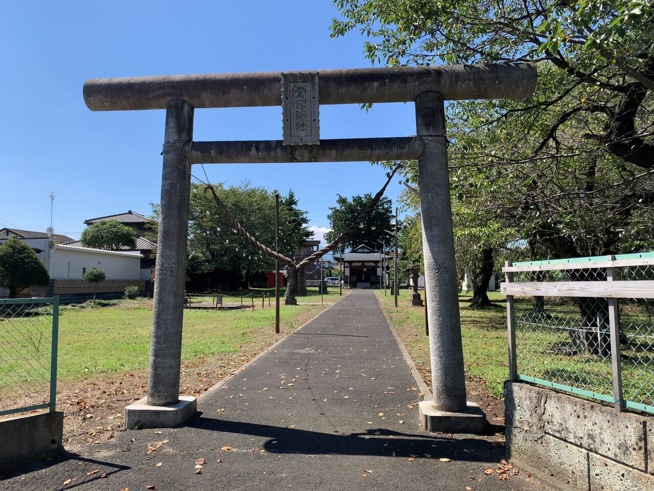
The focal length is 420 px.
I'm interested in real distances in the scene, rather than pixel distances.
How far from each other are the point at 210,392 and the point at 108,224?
44644mm

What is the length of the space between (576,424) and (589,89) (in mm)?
7198

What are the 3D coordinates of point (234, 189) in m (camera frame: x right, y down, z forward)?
(-8.98, -5.42, 41.03)

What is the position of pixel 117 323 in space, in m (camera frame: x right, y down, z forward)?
(-8.24, 3.06, 16.64)

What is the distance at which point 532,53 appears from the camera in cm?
717

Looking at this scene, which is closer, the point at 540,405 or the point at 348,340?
the point at 540,405

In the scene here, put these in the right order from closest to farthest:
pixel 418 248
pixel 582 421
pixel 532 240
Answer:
pixel 582 421 < pixel 532 240 < pixel 418 248

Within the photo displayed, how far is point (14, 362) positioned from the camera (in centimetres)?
885

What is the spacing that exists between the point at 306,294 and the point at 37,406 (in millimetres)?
35147

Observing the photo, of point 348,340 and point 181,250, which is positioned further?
point 348,340

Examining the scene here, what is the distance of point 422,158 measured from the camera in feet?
17.2

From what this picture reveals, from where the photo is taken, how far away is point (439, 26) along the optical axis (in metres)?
7.59

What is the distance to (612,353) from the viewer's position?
336 centimetres

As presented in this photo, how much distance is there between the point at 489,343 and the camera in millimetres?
11711

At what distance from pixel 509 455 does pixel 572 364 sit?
341cm

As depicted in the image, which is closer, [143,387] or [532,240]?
[143,387]

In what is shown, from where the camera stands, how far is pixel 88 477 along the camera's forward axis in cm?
382

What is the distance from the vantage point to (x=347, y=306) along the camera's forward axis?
25.9 m

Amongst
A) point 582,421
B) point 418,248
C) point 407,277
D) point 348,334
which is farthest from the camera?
point 407,277

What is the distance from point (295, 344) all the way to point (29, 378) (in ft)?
19.3

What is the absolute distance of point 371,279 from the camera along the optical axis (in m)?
61.9

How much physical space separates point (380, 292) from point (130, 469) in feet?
145

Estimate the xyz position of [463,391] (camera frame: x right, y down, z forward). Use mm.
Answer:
(1598, 1700, 4953)
